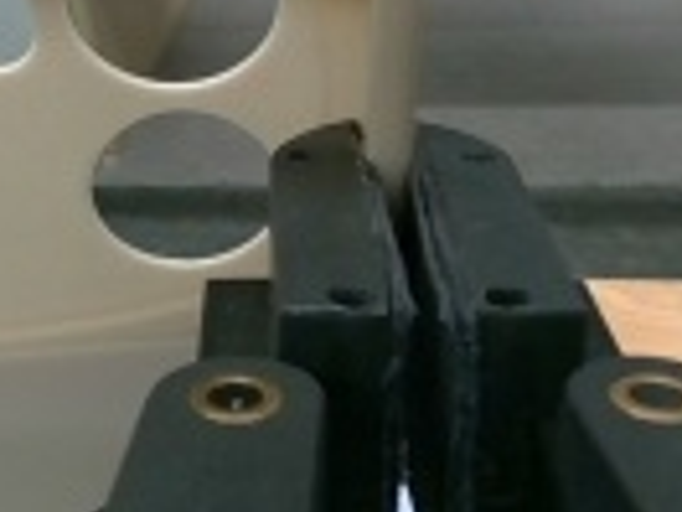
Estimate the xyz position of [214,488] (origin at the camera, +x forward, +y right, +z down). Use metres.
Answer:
(0.063, -0.007, 0.013)

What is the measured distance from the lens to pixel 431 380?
0.087 metres

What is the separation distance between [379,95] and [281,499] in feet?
0.177

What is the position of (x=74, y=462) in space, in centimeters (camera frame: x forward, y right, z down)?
(16.7, -3.9, 3.0)

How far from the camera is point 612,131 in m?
1.639

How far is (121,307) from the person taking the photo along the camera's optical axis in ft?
0.482

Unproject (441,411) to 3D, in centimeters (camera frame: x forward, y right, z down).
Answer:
(8.3, 0.7, 1.1)

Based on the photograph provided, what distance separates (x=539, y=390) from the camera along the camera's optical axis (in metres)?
0.080

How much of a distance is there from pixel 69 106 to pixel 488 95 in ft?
5.415

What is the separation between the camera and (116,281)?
0.143 metres

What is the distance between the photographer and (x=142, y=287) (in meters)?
0.144

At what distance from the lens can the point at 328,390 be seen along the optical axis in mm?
80

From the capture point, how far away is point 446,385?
8.2cm

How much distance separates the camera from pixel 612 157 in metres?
1.588

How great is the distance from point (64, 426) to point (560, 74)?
5.493 feet
